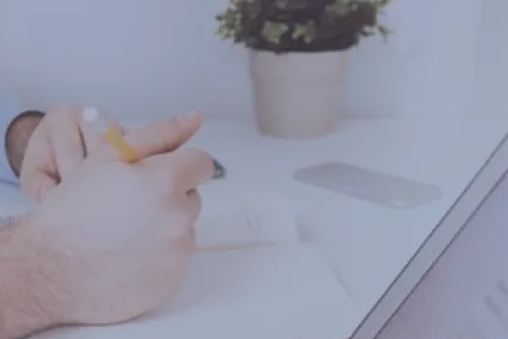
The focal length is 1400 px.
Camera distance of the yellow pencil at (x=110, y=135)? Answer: approximately 74.2 cm
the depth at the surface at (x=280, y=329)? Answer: approximately 67.9 cm
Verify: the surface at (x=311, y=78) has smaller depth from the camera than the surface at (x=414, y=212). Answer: nope
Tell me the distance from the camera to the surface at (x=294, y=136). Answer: approximately 106.6 cm
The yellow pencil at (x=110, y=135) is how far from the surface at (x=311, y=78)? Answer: approximately 33.8 cm
